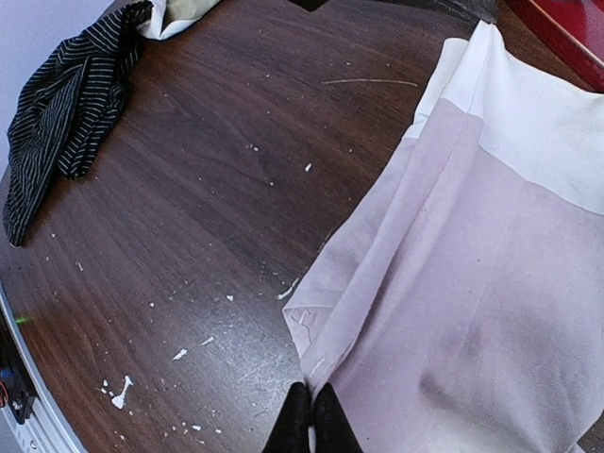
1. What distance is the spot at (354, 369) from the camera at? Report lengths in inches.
5.0in
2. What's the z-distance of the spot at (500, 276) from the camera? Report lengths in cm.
12.7cm
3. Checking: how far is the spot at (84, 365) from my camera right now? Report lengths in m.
0.190m
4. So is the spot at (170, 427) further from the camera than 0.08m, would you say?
yes
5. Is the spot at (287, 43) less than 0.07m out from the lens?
no
